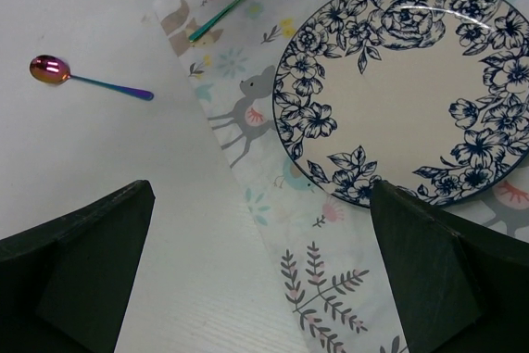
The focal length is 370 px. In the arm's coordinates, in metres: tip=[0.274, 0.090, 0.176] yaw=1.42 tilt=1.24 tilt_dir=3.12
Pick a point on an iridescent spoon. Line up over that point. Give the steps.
Iridescent spoon: pixel (49, 69)
Where the gripper would land: (336, 230)
Error right in the picture ≈ -0.359 m
Error up in the picture ≈ 0.221 m
Picture right, in the arm's axes = (cos(yaw), sin(yaw)) = (cos(1.42), sin(1.42)) = (0.150, 0.989)
Picture up, in the arm's axes = (-sin(yaw), cos(yaw)) = (-0.989, 0.150)
Move = error right × picture right + error up × picture up = -0.359 × (0.150, 0.989) + 0.221 × (-0.989, 0.150) = (-0.272, -0.322) m
Goal = tip + move = (0.274, 0.090) + (-0.272, -0.322) = (0.002, -0.232) m
Distance to move = √((-0.272)² + (-0.322)²) = 0.422 m
Lined up before moving (within 0.02 m)? 0.422 ≥ 0.02, so no
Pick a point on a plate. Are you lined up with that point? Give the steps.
Plate: pixel (413, 82)
Where the gripper would land: (336, 230)
Error right in the picture ≈ 0.077 m
Error up in the picture ≈ 0.120 m
Picture right, in the arm's axes = (cos(yaw), sin(yaw)) = (cos(1.42), sin(1.42)) = (0.150, 0.989)
Picture up, in the arm's axes = (-sin(yaw), cos(yaw)) = (-0.989, 0.150)
Move = error right × picture right + error up × picture up = 0.077 × (0.150, 0.989) + 0.120 × (-0.989, 0.150) = (-0.107, 0.094) m
Goal = tip + move = (0.274, 0.090) + (-0.107, 0.094) = (0.167, 0.184) m
Distance to move = √((-0.107)² + 0.094²) = 0.142 m
Lined up (within 0.02 m)? 0.142 ≥ 0.02, so no
